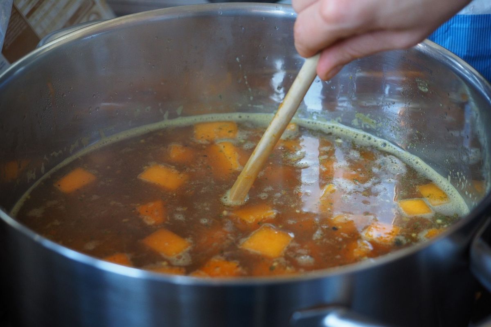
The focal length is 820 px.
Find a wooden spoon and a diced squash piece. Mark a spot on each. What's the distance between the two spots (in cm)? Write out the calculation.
Wooden spoon: at (272, 133), depth ≈ 54.2 cm
Diced squash piece: at (267, 241), depth ≈ 54.7 cm
Difference in the image plane ≈ 7.2 cm
Depth difference = 54.7 - 54.2 = 0.5 cm
Total distance = √(difference in the image plane² + depth difference²) = √(7.2² + 0.5²) = 7.2 cm
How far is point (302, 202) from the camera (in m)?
0.591
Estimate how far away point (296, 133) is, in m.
0.679
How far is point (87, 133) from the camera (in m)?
0.657
